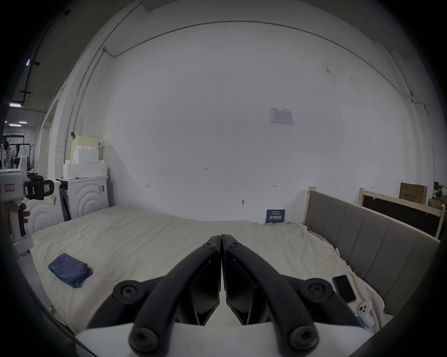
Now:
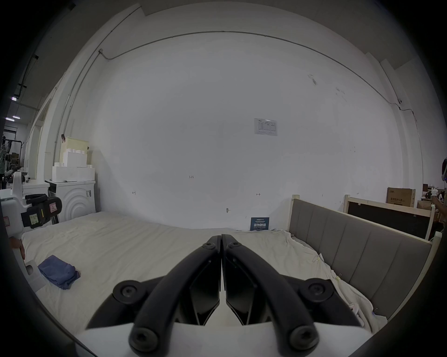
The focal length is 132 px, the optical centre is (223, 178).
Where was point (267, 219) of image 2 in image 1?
[283, 211]
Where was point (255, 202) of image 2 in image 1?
[271, 193]
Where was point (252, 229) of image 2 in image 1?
[268, 221]
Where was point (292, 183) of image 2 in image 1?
[308, 175]
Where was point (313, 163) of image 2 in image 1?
[329, 155]
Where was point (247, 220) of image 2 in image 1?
[262, 212]
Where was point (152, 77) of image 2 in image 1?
[161, 70]
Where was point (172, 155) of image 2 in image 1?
[186, 147]
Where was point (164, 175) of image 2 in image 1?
[177, 167]
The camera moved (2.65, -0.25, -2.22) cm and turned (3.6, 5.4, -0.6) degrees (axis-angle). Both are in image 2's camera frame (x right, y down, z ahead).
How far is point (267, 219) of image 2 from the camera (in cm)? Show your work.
Same point in image 1: (283, 211)
Lens distortion: too large to triangulate
Estimated depth ≈ 116.2 cm
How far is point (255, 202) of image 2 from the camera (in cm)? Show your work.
Same point in image 1: (271, 193)
Lens distortion: small
Without the rotation = (271, 193) rotated by (-3.6, -5.4, 0.6) degrees = (258, 201)
Disparity in x = 258 - 255 = 3 px, too small to triangulate
Estimated depth ≈ 116.4 cm
